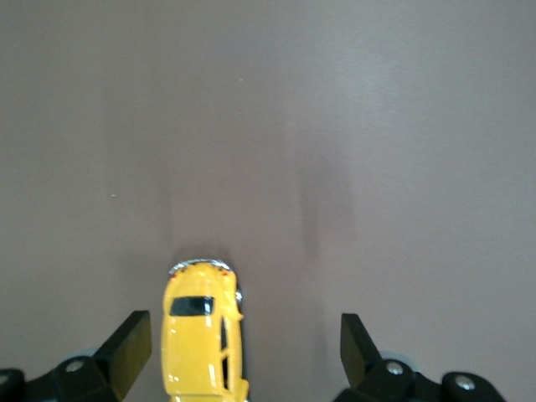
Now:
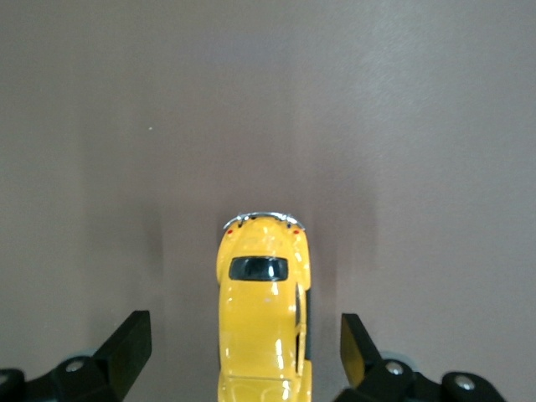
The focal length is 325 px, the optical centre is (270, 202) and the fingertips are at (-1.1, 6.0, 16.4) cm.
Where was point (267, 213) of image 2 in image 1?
[206, 260]
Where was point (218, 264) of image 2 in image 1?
[164, 302]
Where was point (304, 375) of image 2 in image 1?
[236, 391]
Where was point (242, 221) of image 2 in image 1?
[184, 267]
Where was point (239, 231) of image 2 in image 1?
[181, 276]
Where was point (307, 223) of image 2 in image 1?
[240, 265]
